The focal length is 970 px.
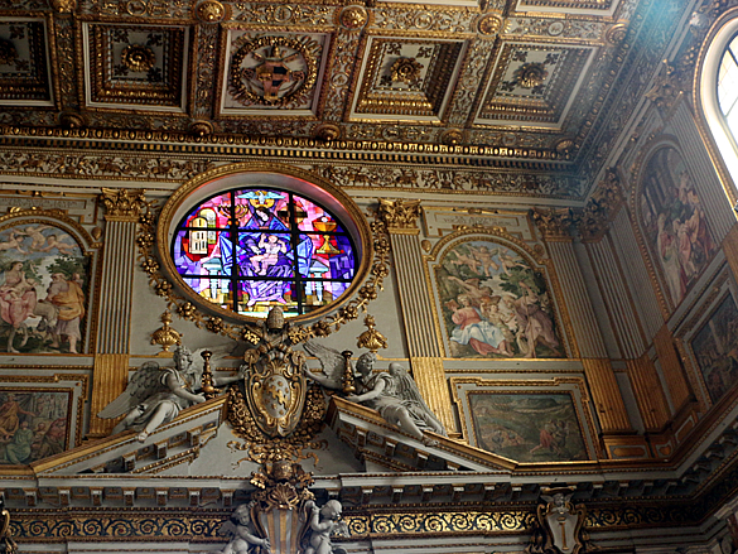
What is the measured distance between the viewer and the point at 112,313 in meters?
11.6

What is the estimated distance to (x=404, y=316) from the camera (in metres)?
12.3

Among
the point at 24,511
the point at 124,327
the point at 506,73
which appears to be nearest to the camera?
the point at 24,511

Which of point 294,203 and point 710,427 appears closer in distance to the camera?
point 710,427

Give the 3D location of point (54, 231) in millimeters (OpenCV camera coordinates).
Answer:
(-4094, -595, 12424)

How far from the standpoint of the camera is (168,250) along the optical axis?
40.8 feet

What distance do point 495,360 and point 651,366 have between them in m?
1.93

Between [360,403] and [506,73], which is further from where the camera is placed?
[506,73]

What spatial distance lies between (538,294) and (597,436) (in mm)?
2228

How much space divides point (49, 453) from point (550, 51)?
8.26 meters

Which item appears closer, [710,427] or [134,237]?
[710,427]

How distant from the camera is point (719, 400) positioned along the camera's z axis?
1040 centimetres

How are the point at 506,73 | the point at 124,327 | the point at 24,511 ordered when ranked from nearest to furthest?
the point at 24,511 → the point at 124,327 → the point at 506,73

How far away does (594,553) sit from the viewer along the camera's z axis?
10.7m

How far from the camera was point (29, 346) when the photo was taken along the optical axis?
36.6ft

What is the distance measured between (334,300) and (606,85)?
15.7ft

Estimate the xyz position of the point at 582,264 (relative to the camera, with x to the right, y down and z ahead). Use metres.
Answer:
(2.91, -0.17, 13.53)

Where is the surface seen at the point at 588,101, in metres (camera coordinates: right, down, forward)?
(3.03, -2.43, 13.79)

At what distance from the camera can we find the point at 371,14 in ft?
41.5

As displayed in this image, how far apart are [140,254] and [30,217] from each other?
157 cm

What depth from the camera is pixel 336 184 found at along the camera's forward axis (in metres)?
13.6

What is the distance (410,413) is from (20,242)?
548cm

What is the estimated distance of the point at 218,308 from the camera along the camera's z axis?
1193cm
